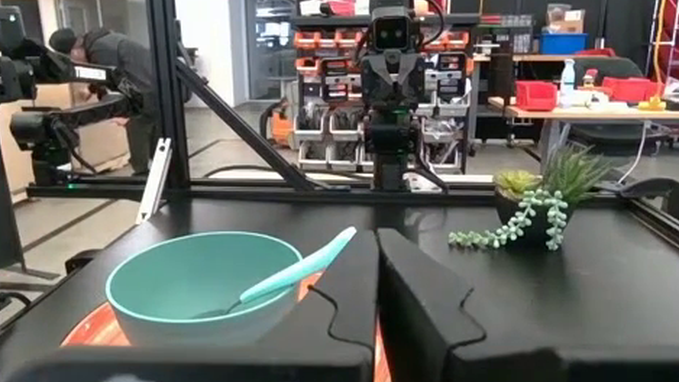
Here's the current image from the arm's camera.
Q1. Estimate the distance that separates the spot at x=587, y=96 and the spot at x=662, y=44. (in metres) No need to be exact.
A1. 2.20 metres

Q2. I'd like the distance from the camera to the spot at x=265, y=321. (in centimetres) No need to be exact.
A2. 33 centimetres

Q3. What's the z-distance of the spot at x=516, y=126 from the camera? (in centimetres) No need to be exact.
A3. 398 centimetres

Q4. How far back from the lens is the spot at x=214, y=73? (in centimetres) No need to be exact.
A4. 486 centimetres

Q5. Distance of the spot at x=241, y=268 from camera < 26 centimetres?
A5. Nope

